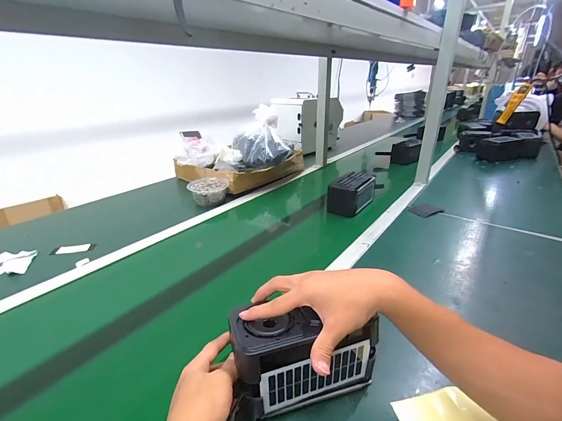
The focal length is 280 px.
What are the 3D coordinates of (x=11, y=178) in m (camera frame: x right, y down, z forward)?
(-1.591, -0.188, 1.683)

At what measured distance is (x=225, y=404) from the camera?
0.273 m

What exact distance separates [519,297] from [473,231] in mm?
245

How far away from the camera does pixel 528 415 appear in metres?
0.275

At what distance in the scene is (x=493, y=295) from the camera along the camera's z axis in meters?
0.526

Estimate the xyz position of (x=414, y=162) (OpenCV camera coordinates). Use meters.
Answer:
(0.617, -0.222, 1.314)

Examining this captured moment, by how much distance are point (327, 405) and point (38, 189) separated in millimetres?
2164

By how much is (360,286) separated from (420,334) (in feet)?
0.255

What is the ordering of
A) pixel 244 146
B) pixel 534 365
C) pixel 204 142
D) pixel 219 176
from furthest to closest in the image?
pixel 204 142 → pixel 244 146 → pixel 219 176 → pixel 534 365

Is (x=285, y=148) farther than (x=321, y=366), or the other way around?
(x=285, y=148)

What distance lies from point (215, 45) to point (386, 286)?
0.681 metres

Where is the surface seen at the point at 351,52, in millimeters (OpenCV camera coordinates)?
(286, -647, 1163)

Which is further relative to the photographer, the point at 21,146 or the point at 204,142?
the point at 21,146

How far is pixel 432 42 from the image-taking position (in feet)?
2.629

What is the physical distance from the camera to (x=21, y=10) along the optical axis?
442 mm

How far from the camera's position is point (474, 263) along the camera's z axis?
611mm

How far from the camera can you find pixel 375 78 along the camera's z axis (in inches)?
75.09

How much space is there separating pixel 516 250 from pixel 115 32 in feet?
3.095

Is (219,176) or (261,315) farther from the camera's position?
(219,176)

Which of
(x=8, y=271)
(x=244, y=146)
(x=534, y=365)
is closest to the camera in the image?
(x=534, y=365)

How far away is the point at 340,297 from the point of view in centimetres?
30.4

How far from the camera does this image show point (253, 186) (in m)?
1.007

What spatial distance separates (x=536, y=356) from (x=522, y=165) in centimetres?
120.5
